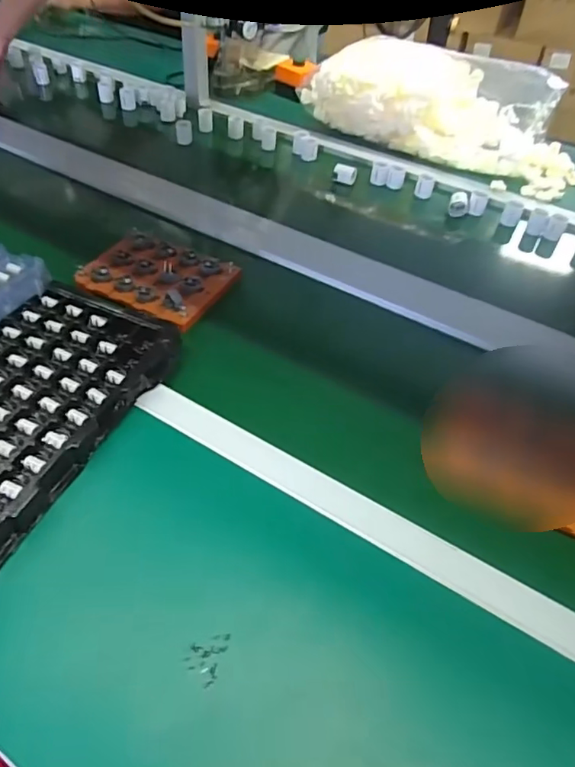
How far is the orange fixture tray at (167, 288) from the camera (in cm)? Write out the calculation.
Edge pixels: (74, 280), (240, 268)
Actual size: about 23.0 cm
Size in pixels = sqrt((240 - 74)^2 + (280 - 268)^2) = 166 px
Focal length: about 540 px
Distance from the camera = focal length * actual size / size in pixels = 540 * 23.0 / 166 = 74.8 cm
